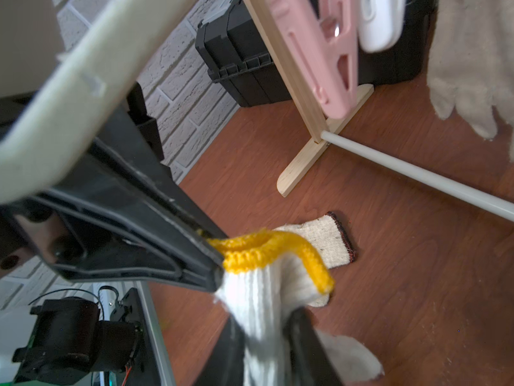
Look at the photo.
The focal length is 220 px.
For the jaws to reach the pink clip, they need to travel 2.0 cm right, 9.8 cm up and 4.0 cm forward.
